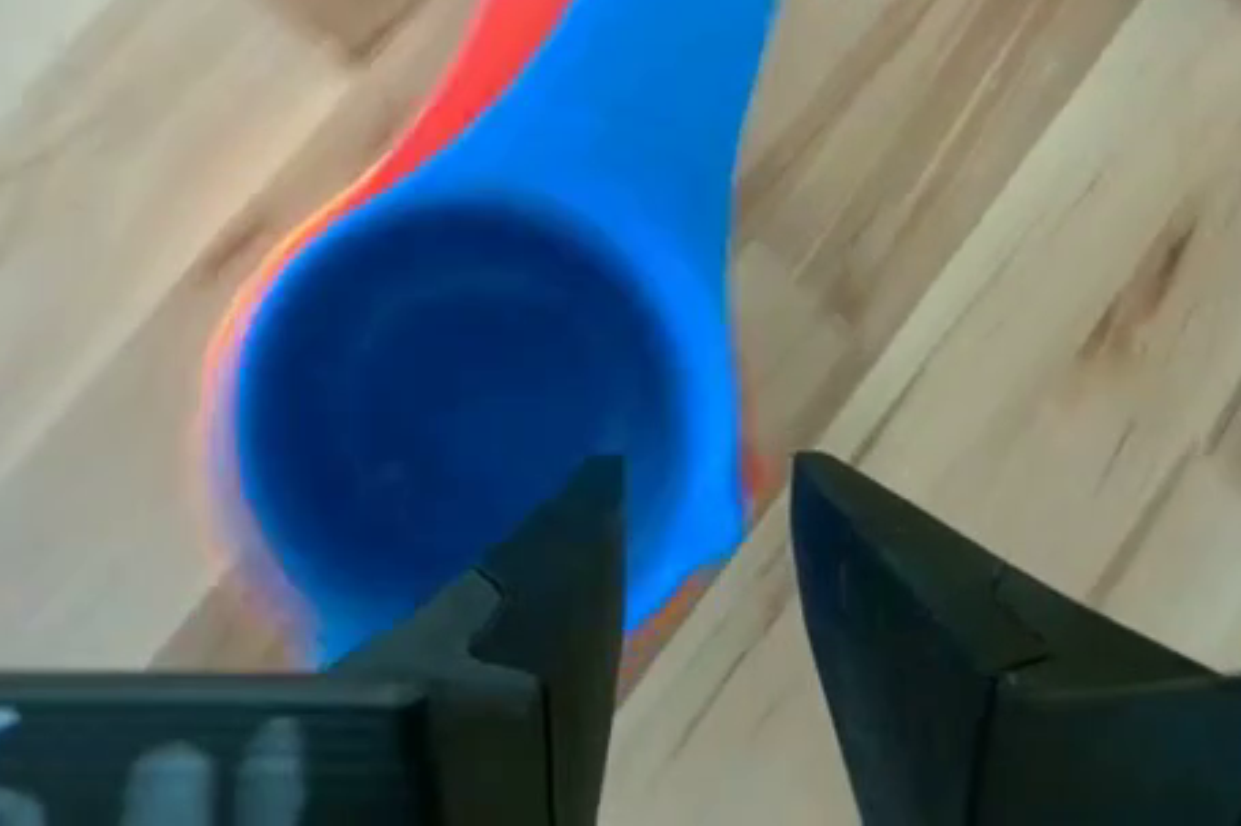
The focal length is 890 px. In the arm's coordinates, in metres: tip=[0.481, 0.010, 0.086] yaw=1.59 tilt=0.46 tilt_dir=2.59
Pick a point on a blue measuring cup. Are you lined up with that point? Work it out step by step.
Blue measuring cup: pixel (574, 186)
Going straight down, the gripper lands at: (580, 442)
Offset right in the image ≈ -0.012 m
Offset up in the image ≈ 0.045 m
Image right, in the arm's axes = (cos(yaw), sin(yaw)) = (cos(1.59), sin(1.59)) = (-0.019, 1.000)
Image up, in the arm's axes = (-sin(yaw), cos(yaw)) = (-1.000, -0.019)
Move = offset right × image right + offset up × image up = -0.012 × (-0.019, 1.000) + 0.045 × (-1.000, -0.019) = (-0.045, -0.013) m
New position = tip + move = (0.481, 0.010) + (-0.045, -0.013) = (0.436, -0.003) m
Distance to move = √((-0.045)² + (-0.013)²) = 0.047 m
Lined up (within 0.02 m)? 0.047 ≥ 0.02, so no
